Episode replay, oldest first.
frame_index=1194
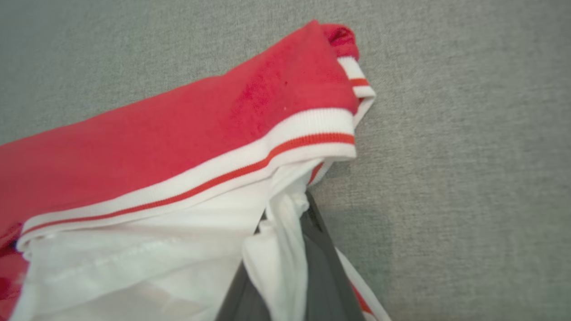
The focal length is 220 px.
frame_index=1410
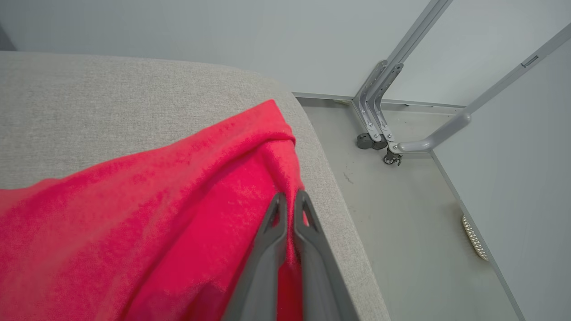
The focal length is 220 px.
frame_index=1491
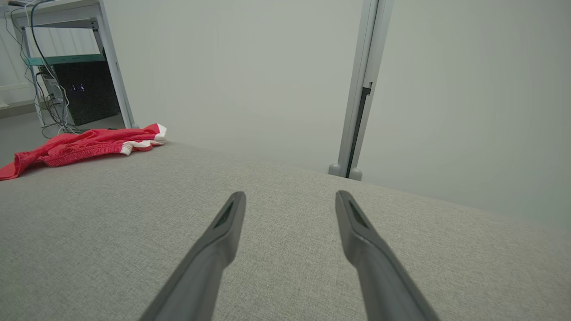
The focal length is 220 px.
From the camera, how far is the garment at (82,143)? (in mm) 413
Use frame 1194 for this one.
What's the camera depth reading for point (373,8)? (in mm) 125
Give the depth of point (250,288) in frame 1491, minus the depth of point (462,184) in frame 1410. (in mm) -468
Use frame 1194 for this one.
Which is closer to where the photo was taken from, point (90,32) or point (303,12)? point (303,12)
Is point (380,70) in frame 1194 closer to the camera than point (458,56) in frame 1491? yes
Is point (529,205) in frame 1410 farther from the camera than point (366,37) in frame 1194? yes
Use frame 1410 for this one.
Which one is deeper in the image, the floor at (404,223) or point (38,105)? floor at (404,223)
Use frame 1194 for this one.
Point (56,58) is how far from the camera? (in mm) 164
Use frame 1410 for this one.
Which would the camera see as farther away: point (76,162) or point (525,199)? point (525,199)
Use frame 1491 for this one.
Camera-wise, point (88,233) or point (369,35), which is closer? point (88,233)
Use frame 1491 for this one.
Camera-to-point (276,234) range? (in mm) 269
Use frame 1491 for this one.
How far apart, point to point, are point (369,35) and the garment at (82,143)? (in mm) 675
